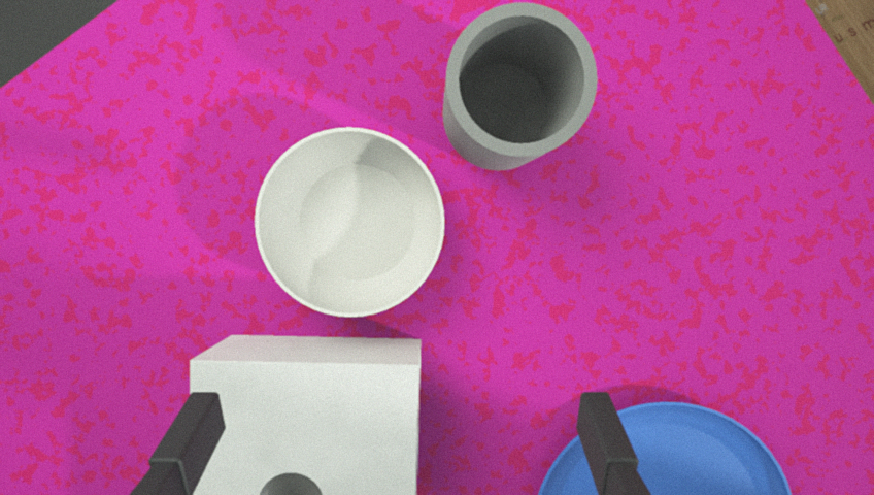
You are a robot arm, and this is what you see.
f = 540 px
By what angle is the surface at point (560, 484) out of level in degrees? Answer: About 17°.
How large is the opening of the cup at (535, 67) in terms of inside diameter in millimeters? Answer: About 46 millimeters.
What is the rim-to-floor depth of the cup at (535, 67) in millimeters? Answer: About 61 millimeters.
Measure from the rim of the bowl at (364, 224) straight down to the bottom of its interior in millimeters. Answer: About 25 millimeters.
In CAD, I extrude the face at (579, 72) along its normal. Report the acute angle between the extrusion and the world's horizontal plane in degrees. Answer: About 2°.
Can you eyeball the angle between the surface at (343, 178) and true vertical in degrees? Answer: About 90°.
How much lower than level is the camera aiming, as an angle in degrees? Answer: About 87°.
